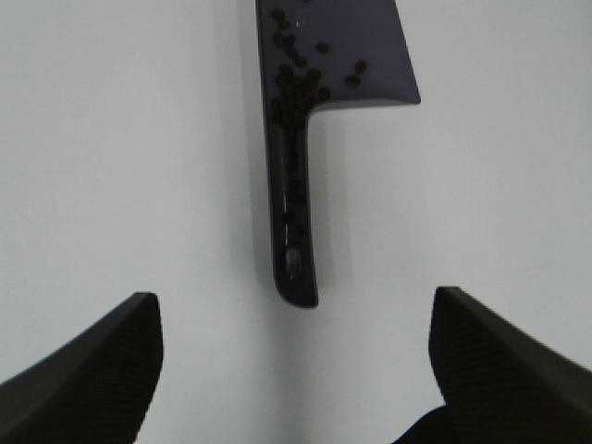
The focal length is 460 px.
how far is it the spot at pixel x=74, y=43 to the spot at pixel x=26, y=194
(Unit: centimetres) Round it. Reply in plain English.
Straight-line distance, the spot at pixel x=74, y=43 to the spot at pixel x=26, y=194: 11cm.

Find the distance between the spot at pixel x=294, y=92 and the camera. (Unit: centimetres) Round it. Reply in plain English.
Along the camera's viewing axis, the spot at pixel x=294, y=92 is 33cm out.

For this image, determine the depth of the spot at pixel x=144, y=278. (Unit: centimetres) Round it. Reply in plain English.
Looking through the camera, the spot at pixel x=144, y=278 is about 33cm away.

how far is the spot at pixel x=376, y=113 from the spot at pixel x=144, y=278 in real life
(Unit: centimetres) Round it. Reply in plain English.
The straight-line distance between the spot at pixel x=144, y=278 and the spot at pixel x=376, y=113 is 21cm.

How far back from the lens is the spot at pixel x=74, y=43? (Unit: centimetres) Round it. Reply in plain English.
The spot at pixel x=74, y=43 appears at a camera distance of 33cm.

